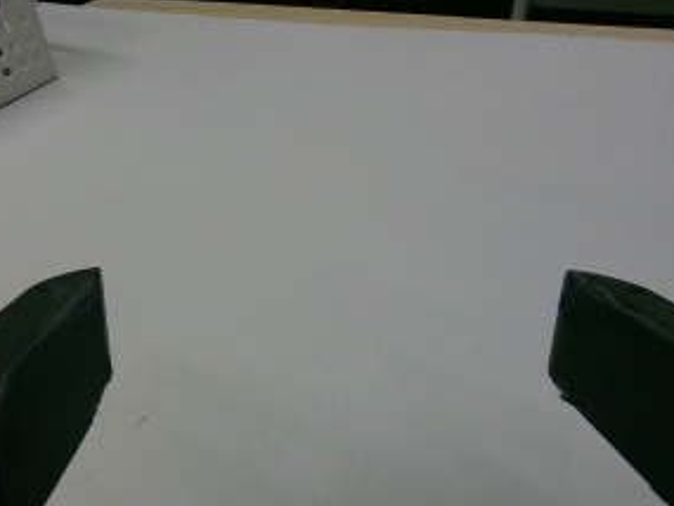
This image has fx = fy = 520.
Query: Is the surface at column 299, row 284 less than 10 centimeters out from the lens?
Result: no
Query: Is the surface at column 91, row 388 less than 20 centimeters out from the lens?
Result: yes
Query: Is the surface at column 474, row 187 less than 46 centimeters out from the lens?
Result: yes
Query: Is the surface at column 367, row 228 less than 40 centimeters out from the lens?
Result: yes
